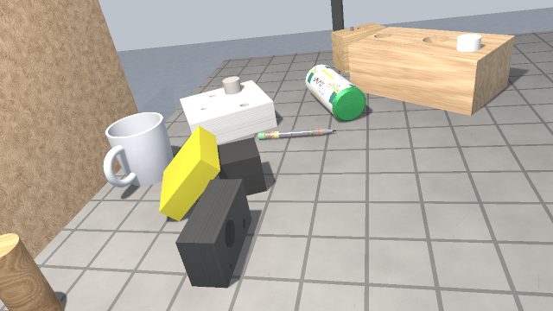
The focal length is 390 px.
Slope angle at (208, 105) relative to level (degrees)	1 deg
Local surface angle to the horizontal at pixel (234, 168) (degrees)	90 deg
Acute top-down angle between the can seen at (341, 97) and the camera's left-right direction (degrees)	76 deg
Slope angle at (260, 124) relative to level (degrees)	90 deg
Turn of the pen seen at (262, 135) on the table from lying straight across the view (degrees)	7 deg
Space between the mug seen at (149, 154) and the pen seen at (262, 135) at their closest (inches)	5 inches
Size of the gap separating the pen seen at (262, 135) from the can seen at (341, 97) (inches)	1 inch
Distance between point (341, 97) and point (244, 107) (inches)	6 inches
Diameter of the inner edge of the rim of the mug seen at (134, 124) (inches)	3 inches
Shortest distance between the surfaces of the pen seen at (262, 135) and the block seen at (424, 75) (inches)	5 inches
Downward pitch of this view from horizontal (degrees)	30 deg
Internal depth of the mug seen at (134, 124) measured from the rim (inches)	3 inches
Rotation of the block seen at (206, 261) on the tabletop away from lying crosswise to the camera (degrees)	80 deg
